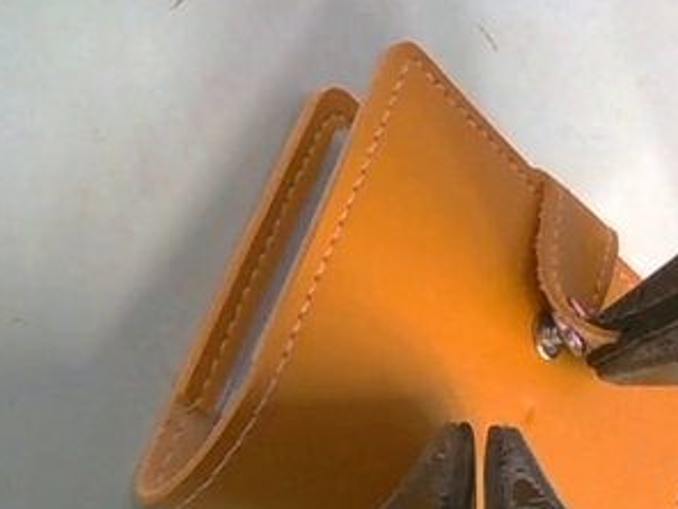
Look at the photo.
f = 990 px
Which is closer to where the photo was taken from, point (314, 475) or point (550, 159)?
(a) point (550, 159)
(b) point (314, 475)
(b) point (314, 475)
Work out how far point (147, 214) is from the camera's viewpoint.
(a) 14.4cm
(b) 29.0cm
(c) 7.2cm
(a) 14.4cm
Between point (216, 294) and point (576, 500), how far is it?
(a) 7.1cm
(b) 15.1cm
(a) 7.1cm
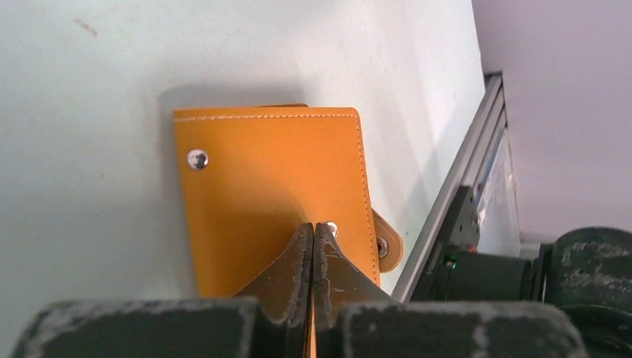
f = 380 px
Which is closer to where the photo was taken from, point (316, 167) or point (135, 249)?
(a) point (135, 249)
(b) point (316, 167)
(a) point (135, 249)
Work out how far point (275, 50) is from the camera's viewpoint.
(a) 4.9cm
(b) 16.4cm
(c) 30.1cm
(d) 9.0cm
(b) 16.4cm
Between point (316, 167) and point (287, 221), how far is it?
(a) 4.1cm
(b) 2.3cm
(b) 2.3cm
